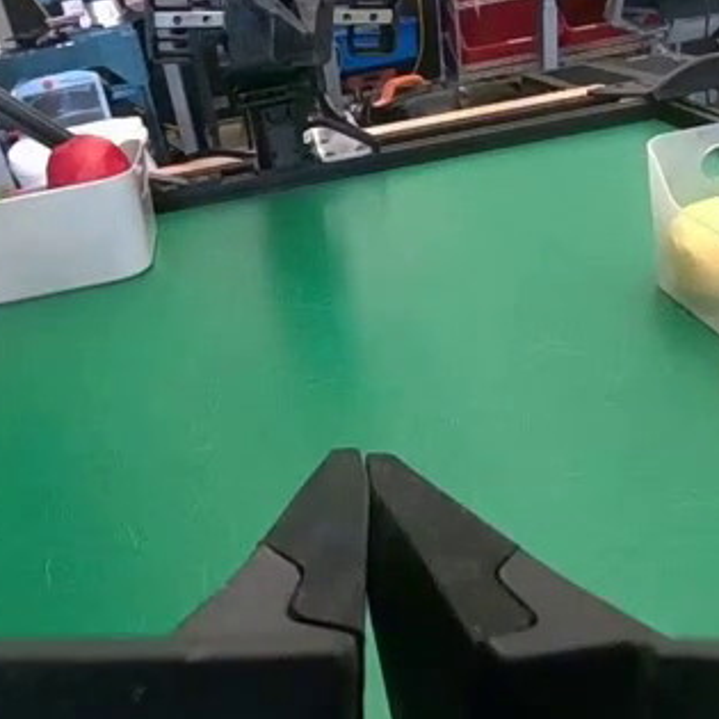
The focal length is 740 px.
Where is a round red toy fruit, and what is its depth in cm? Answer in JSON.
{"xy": [90, 158], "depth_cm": 55.2}
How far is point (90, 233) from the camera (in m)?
0.553
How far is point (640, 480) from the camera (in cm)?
29.5
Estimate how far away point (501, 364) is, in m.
0.385
